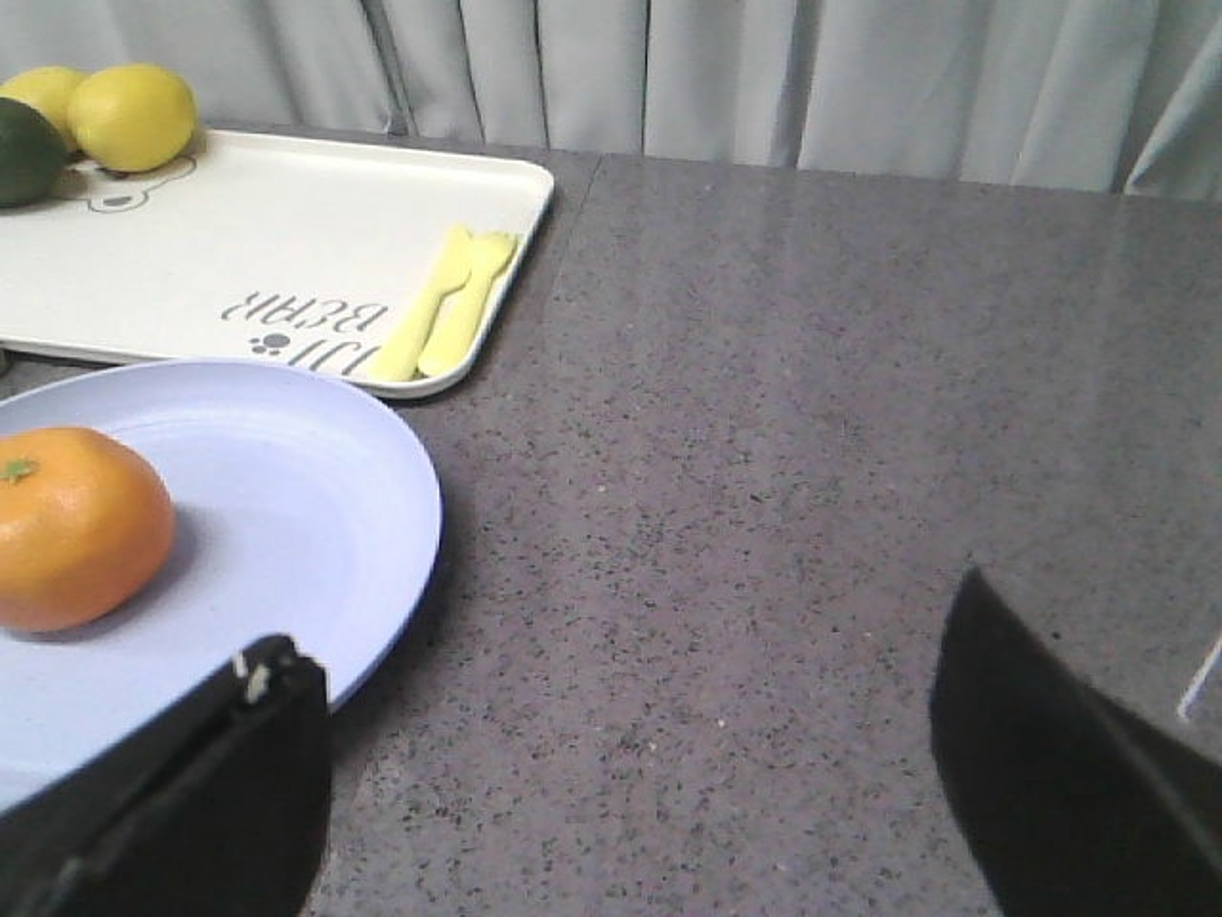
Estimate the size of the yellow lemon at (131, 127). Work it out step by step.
Real size ≈ 6.7 cm
Edges: (131, 63), (131, 170)
Size in pixels = 170 - 63 = 107 px
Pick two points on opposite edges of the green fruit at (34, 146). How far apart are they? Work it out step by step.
Real size ≈ 5.5 cm
Edges: (34, 109), (34, 201)
Size in pixels = 201 - 109 = 92 px
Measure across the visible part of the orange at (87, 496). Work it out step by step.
Real size ≈ 6.9 cm
Edges: (87, 428), (87, 619)
Size in pixels = 619 - 428 = 191 px
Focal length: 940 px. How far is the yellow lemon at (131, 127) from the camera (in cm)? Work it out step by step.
Depth = focal length × real size / size in pixels = 940 × 6.7 / 107 = 58.9 cm
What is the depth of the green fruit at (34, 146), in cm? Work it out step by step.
Depth = focal length × real size / size in pixels = 940 × 5.5 / 92 = 56.2 cm
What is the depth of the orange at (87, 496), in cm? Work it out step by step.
Depth = focal length × real size / size in pixels = 940 × 6.9 / 191 = 34.0 cm
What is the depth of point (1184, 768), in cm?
7.8
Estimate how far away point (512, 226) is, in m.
0.589
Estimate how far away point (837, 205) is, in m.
0.635
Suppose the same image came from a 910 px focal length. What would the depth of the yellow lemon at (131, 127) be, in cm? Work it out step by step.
Depth = focal length × real size / size in pixels = 910 × 6.7 / 107 = 57.0 cm
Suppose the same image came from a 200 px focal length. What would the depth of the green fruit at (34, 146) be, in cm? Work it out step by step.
Depth = focal length × real size / size in pixels = 200 × 5.5 / 92 = 12.0 cm
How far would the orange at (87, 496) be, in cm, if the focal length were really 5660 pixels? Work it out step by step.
Depth = focal length × real size / size in pixels = 5660 × 6.9 / 191 = 204.5 cm
